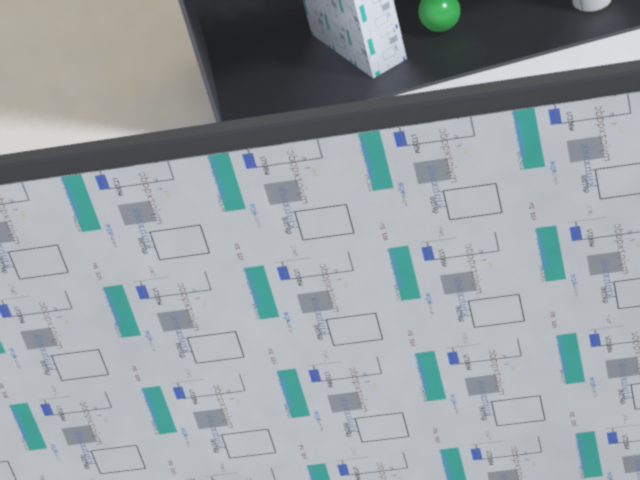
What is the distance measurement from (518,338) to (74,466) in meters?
0.203

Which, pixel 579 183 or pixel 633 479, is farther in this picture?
pixel 633 479

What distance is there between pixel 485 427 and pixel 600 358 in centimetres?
6.1

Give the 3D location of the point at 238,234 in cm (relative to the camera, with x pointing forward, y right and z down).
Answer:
(80.3, -3.1, -0.2)

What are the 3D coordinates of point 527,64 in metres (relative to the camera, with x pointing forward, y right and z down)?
(2.774, 0.277, -0.234)

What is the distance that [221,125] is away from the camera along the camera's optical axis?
2.543ft

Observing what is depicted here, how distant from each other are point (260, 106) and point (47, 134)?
1.008ft

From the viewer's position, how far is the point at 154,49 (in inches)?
117.77

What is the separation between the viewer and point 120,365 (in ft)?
2.798

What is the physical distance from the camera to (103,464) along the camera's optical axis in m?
0.892

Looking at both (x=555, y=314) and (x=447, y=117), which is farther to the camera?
(x=555, y=314)

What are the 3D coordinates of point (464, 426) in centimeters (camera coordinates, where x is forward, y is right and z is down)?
(86.9, 6.0, 7.8)

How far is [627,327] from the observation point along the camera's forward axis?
0.828 m

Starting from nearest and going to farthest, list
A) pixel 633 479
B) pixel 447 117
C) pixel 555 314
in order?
1. pixel 447 117
2. pixel 555 314
3. pixel 633 479

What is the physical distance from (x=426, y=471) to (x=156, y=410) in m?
0.118

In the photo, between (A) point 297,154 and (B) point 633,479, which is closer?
(A) point 297,154

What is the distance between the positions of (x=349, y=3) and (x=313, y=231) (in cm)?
197.4

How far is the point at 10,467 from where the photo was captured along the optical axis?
896mm

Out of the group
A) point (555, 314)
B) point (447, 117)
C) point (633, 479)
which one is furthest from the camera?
point (633, 479)

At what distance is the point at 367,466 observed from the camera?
0.887 m

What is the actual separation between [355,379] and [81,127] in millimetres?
2072

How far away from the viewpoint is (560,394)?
85.4 centimetres

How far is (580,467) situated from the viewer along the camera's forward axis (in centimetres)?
88.2
